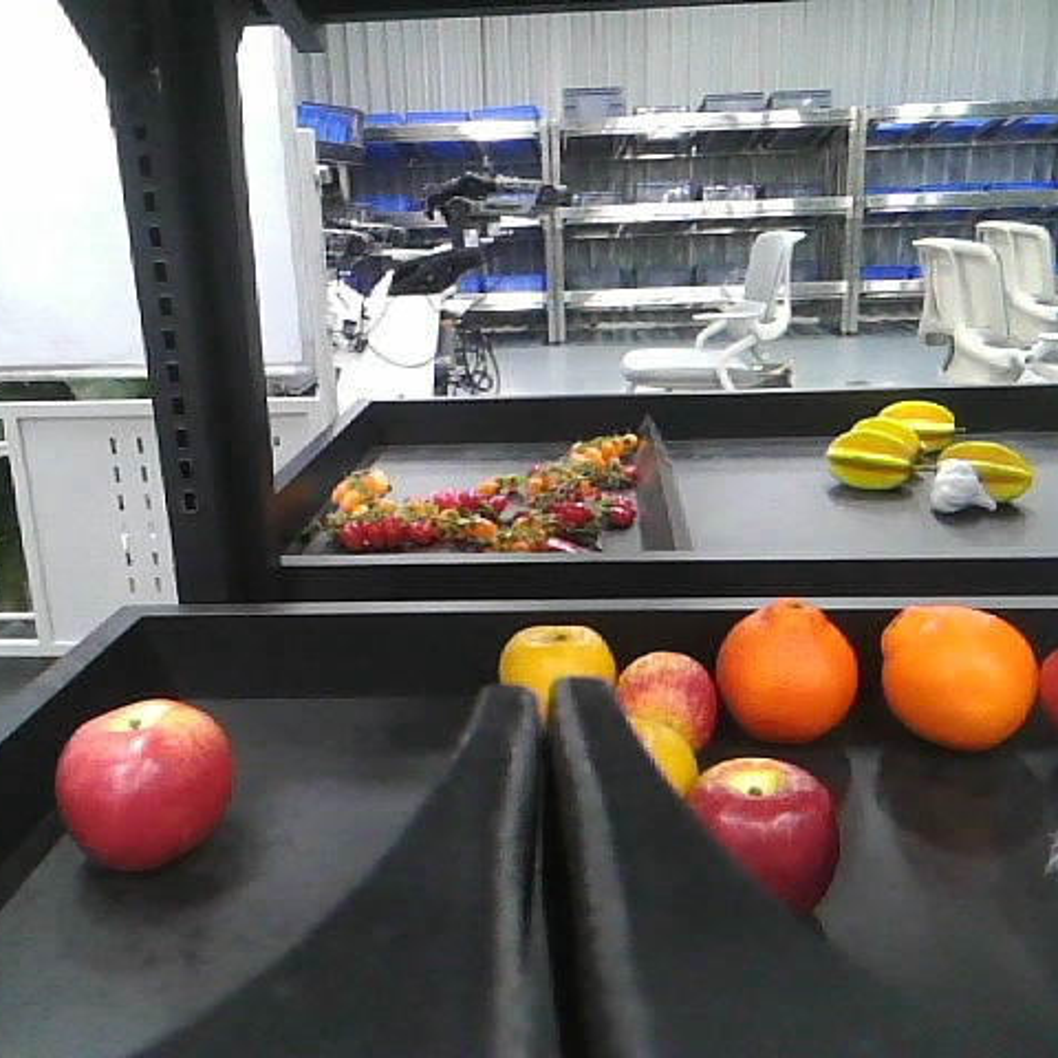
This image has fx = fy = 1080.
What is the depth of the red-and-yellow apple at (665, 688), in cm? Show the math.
Physical span ≈ 6.7 cm
Edges: (626, 668), (718, 716)
Apparent span = sqrt((718 - 626)^2 + (716 - 668)^2) = 104 px
Distance = focal length * physical span / apparent span = 1080 * 6.7 / 104 = 69.6 cm
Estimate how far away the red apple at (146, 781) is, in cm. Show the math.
Physical span ≈ 8.7 cm
Edges: (112, 713), (182, 853)
Apparent span = sqrt((182 - 112)^2 + (853 - 713)^2) = 157 px
Distance = focal length * physical span / apparent span = 1080 * 8.7 / 157 = 59.8 cm
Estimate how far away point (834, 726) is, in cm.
72.4
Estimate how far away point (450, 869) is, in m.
0.079
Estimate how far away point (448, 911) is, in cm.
7.3
